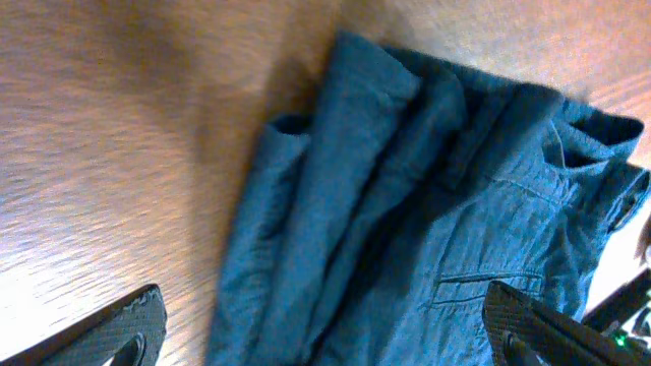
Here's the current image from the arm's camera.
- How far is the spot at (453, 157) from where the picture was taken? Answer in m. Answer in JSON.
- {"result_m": 0.155}
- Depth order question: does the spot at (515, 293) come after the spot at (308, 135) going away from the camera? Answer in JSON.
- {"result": false}
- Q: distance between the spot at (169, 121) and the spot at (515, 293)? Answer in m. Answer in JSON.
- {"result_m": 0.118}
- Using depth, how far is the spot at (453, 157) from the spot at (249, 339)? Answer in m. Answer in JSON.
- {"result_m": 0.130}
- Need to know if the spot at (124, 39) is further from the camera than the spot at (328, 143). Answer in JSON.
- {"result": false}
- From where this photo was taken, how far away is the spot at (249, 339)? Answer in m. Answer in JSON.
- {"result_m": 0.157}
